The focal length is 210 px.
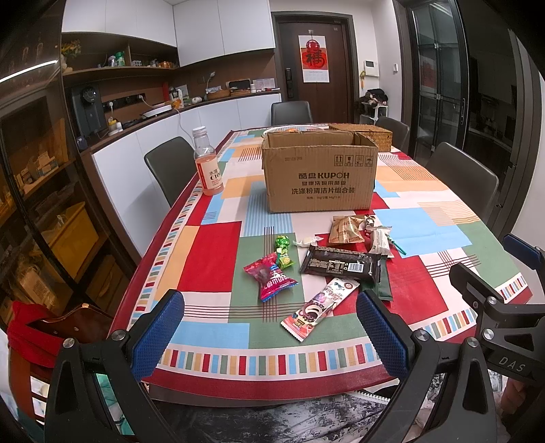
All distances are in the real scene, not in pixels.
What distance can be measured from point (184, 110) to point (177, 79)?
2.753 feet

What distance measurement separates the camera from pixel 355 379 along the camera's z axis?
18.8 centimetres

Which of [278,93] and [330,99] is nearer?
[278,93]

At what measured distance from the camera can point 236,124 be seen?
6.594ft

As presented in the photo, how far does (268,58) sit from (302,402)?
2.669m

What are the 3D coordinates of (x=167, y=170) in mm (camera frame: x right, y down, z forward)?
(-501, -302, 905)

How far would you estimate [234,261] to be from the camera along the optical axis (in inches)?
14.45

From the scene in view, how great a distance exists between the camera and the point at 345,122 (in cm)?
239.4

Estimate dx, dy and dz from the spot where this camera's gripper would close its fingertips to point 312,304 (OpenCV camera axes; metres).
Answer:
(0.058, 0.064, 0.140)

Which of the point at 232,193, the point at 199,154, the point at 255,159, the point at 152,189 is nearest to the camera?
the point at 199,154

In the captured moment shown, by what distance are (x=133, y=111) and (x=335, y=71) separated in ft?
7.635

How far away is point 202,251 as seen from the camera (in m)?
0.395

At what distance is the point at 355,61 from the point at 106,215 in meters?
2.826

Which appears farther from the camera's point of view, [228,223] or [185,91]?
[185,91]

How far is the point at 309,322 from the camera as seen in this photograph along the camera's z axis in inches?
9.81

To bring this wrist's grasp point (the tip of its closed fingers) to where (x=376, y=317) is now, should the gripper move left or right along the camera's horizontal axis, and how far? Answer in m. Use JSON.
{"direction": "right", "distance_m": 0.051}

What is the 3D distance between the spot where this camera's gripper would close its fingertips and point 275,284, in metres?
0.167

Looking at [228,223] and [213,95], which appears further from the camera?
[213,95]

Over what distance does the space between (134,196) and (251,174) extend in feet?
2.544

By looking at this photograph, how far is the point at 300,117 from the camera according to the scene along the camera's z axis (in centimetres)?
173.4

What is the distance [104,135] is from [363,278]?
1.682m

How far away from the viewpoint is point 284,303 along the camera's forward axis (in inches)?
11.46

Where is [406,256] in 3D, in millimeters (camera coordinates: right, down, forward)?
(248, 45, 322)

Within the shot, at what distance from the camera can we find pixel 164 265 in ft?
1.210

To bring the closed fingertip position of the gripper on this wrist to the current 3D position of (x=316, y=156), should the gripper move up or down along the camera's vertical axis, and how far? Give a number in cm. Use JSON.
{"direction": "up", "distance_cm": 17.7}

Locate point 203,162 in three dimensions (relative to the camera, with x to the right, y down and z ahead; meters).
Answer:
(-0.177, -0.186, 0.518)

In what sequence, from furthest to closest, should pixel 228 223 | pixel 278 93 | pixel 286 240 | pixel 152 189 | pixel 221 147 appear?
pixel 278 93 → pixel 152 189 → pixel 221 147 → pixel 228 223 → pixel 286 240
